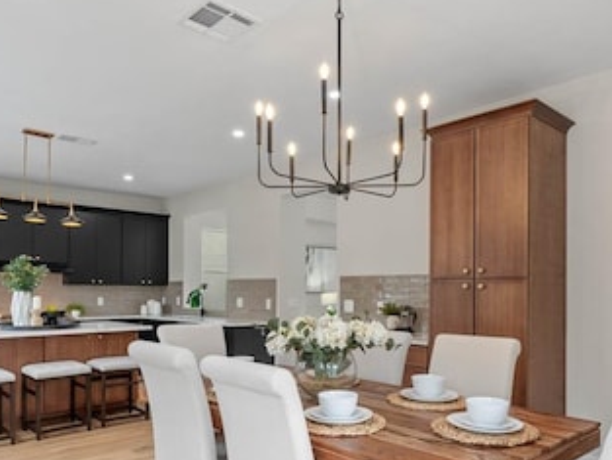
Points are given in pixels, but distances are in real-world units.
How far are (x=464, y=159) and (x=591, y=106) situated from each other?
89 centimetres

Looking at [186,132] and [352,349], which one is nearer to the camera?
[352,349]

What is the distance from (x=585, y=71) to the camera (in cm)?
365

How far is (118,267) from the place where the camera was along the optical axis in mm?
7680

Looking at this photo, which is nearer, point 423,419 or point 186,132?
point 423,419

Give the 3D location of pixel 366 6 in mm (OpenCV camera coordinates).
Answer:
(316, -1119, 2913)

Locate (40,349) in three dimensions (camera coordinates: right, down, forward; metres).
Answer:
(-2.38, 1.09, 4.76)

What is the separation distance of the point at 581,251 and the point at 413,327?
1.51 m

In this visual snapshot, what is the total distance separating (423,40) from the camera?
326 centimetres

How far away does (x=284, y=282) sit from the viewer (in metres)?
6.23

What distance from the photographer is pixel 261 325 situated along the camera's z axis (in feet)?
20.0

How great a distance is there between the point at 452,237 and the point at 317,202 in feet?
10.7

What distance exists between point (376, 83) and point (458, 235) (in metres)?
1.21

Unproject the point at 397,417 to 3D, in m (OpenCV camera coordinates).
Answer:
(0.37, 0.76, 2.08)

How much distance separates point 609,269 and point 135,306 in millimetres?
6503

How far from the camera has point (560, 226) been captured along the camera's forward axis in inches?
144

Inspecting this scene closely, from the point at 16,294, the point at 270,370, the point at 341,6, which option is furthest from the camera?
the point at 16,294

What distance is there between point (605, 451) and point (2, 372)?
4.42 meters

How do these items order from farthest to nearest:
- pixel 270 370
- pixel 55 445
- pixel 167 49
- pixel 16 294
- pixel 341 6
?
1. pixel 16 294
2. pixel 55 445
3. pixel 167 49
4. pixel 341 6
5. pixel 270 370

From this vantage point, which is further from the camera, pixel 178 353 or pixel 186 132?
pixel 186 132

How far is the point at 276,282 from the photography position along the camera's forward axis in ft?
20.6

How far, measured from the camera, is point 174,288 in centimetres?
804

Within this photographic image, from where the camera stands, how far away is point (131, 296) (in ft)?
26.3
